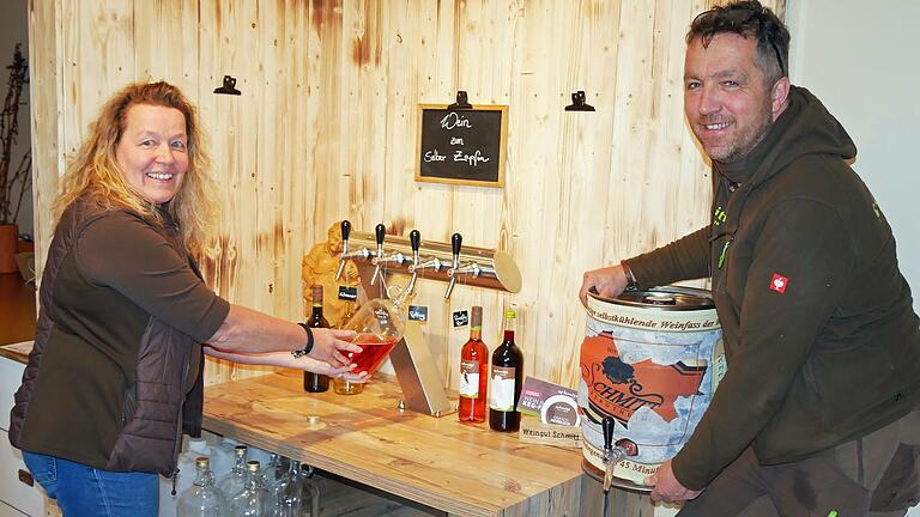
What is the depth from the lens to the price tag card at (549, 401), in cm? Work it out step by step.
Opposite edges: (518, 401), (580, 418)
True size parallel to the image plane ≈ 16.3 cm
Apparent size = √((580 − 518)² + (418 − 401)²) = 64 px
Focal length ≈ 890 px
Distance from the camera = focal length × true size ÷ apparent size = 890 × 16.3 ÷ 64 = 226.7 cm
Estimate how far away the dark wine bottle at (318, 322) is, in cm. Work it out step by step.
Opposite edges: (317, 285), (316, 393)
True size parallel to the image plane ≈ 31.4 cm
Apparent size = √((317 − 316)² + (393 − 285)²) = 108 px
Distance from the camera = focal length × true size ÷ apparent size = 890 × 31.4 ÷ 108 = 258.8 cm
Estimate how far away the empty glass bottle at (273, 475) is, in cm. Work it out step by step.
Opposite edges: (282, 456), (265, 488)
True size parallel to the image plane ≈ 9.8 cm
Apparent size = √((282 − 265)² + (488 − 456)²) = 36 px
Distance from the camera = focal length × true size ÷ apparent size = 890 × 9.8 ÷ 36 = 242.3 cm
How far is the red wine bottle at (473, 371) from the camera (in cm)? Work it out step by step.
Opposite edges: (477, 306), (471, 423)
True size parallel to the image plane ≈ 31.4 cm
Apparent size = √((477 − 471)² + (423 − 306)²) = 117 px
Distance from the camera = focal length × true size ÷ apparent size = 890 × 31.4 ÷ 117 = 238.9 cm
